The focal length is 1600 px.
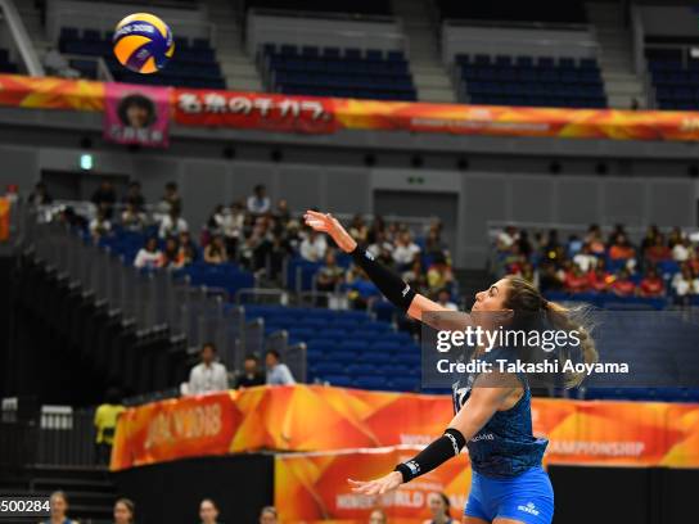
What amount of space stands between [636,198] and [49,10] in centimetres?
1687

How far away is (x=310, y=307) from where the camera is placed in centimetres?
2917

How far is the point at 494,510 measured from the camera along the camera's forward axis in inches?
330

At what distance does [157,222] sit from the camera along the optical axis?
33347 millimetres

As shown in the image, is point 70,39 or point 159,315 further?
point 70,39

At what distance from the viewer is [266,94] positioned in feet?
135

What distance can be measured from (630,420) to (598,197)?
23.1 m

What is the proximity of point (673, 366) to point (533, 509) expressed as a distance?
31.2 feet

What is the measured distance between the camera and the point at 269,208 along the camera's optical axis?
36595mm

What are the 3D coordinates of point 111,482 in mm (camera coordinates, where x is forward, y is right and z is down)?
(25066, -3745, 3462)

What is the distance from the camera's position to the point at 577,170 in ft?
144

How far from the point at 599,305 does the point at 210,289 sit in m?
7.16

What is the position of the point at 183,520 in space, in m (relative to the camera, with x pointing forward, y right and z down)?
(21.38, -2.23, 3.47)

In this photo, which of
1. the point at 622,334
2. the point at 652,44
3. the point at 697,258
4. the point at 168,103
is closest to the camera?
the point at 622,334

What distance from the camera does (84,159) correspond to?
1602 inches

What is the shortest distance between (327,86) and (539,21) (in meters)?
8.34

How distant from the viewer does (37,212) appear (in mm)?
32974

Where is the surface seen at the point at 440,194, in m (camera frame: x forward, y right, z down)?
(43.62, 2.48, -1.84)

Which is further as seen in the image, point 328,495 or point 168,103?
point 168,103

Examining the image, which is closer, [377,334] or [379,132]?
[377,334]

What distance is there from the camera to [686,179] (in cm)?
4381

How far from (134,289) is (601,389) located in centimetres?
870

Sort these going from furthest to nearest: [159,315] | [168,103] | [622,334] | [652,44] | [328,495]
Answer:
[652,44]
[168,103]
[159,315]
[328,495]
[622,334]
